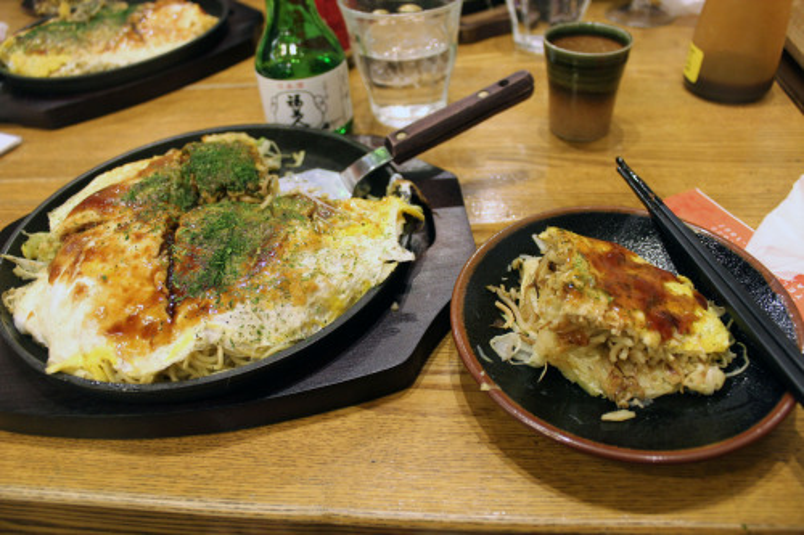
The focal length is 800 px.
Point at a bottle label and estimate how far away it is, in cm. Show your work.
Position in the image: (309, 100)
Opposite edges: (262, 102), (351, 100)
Apparent size = sqrt((351 - 262)**2 + (102 - 100)**2) = 89 px
True size ~ 5.7 cm
Distance = focal length * true size / apparent size = 800 * 5.7 / 89 = 51.2 cm
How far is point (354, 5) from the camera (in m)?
0.539
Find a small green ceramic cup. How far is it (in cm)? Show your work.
Position in the image: (584, 77)
Opposite edges: (576, 140), (590, 23)
Apparent size = sqrt((590 - 576)**2 + (140 - 23)**2) = 118 px
True size ~ 7.6 cm
Distance = focal length * true size / apparent size = 800 * 7.6 / 118 = 51.5 cm
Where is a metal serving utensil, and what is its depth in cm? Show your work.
Position in the image: (415, 138)
Opposite edges: (287, 190), (531, 81)
Apparent size = sqrt((531 - 287)**2 + (190 - 81)**2) = 267 px
True size ~ 15.6 cm
Distance = focal length * true size / apparent size = 800 * 15.6 / 267 = 46.7 cm
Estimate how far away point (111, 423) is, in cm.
37.9
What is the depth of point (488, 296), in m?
0.396
